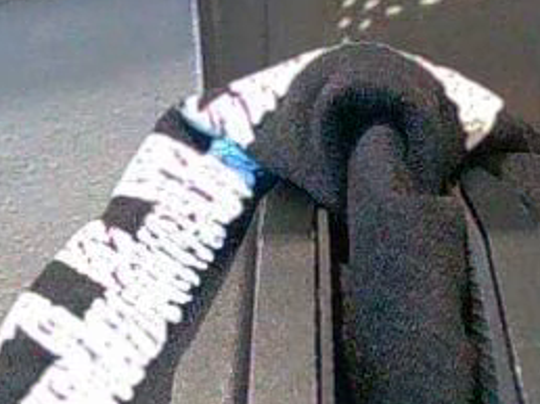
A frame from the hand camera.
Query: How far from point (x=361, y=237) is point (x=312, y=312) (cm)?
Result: The distance is about 1cm.
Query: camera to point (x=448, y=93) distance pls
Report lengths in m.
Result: 0.10m or so.
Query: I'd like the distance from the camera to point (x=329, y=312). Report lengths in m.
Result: I'd say 0.08m.
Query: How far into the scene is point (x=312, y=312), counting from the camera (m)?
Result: I'd say 0.08m.
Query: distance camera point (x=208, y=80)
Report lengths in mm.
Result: Estimated at 458mm.
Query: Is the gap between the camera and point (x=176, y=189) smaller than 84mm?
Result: no
